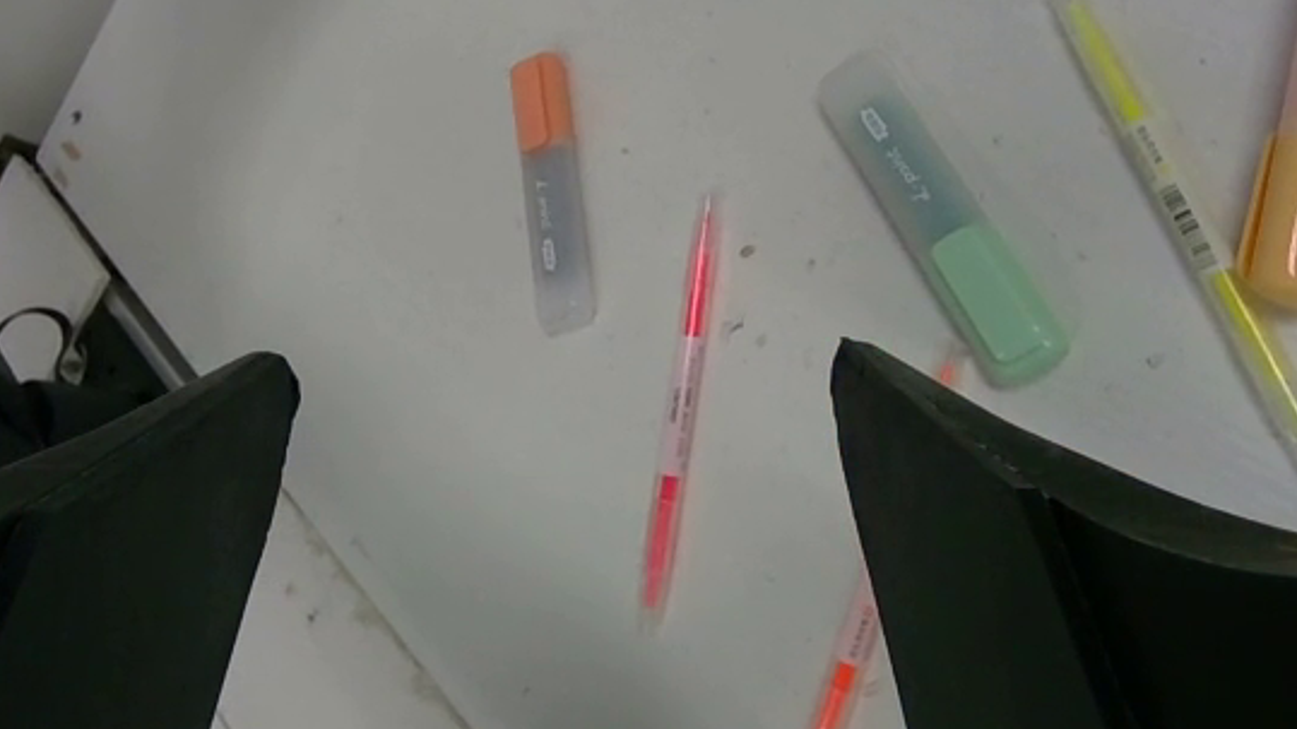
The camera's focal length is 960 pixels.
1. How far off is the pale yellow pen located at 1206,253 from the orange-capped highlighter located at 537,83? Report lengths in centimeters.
24.5
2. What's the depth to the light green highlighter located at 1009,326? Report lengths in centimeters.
26.7
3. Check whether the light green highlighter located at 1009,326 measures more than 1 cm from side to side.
Yes
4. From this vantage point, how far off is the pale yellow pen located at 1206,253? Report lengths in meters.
0.249
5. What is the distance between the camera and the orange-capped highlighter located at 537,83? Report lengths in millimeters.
394
